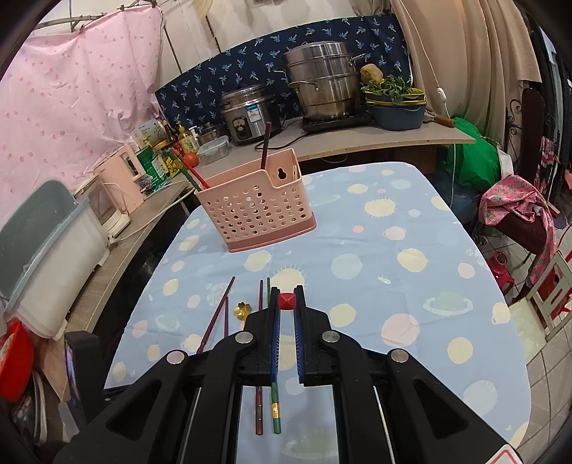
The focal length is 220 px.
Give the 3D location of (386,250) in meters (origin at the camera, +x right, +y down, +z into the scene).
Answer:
(0.155, 0.017, 0.324)

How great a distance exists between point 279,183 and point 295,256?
0.472 ft

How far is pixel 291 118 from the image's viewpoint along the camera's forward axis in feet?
3.698

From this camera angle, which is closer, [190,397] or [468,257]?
[190,397]

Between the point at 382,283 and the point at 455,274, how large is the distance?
0.379 feet

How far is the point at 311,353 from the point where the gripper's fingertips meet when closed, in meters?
0.059

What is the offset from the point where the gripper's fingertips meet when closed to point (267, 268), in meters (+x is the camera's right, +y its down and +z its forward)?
(-0.036, 0.012, 0.247)

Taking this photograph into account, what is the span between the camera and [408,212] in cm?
37.3

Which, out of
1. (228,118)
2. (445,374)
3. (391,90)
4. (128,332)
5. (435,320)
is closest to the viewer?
(445,374)

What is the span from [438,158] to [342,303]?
826 millimetres

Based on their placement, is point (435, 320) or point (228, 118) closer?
point (435, 320)

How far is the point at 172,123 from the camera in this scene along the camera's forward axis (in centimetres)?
112.7

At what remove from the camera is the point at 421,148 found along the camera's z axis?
0.662 meters

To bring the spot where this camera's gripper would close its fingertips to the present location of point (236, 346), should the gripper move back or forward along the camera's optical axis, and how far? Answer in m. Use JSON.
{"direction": "back", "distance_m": 0.059}

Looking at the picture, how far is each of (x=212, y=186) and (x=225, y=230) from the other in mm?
92

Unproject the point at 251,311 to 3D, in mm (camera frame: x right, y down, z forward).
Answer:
(-54, 109, 319)

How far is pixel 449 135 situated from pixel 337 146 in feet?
1.358

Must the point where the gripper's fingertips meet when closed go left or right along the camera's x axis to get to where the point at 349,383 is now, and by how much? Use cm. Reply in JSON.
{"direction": "right", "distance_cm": 1.6}

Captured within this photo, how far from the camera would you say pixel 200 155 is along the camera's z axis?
2.782ft

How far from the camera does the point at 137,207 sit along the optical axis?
712mm

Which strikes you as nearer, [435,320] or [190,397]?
[190,397]

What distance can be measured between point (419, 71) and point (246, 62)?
0.873m

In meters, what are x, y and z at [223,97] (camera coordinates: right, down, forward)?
(-0.284, -0.632, 0.806)

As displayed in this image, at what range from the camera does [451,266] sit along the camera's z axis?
0.855 feet

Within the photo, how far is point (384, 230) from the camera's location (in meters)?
0.356

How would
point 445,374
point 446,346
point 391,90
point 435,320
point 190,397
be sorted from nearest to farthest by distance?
1. point 190,397
2. point 445,374
3. point 446,346
4. point 435,320
5. point 391,90

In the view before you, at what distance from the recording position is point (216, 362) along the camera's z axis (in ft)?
0.203
